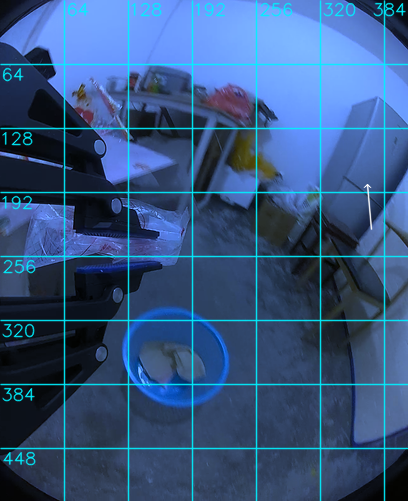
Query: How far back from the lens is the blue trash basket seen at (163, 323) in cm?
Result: 47.7 centimetres.
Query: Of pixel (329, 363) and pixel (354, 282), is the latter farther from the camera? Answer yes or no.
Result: No.
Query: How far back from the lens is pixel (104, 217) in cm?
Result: 7.2 centimetres.
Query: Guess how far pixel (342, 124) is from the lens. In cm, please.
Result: 129.8 centimetres.
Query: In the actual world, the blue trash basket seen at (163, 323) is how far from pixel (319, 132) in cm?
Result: 219.7 centimetres.
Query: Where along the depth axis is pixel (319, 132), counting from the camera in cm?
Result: 147.3 centimetres.
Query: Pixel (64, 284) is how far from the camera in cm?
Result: 59.8 centimetres.
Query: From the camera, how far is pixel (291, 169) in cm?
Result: 180.6 centimetres.
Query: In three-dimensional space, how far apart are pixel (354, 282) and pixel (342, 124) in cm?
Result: 186.3 centimetres.
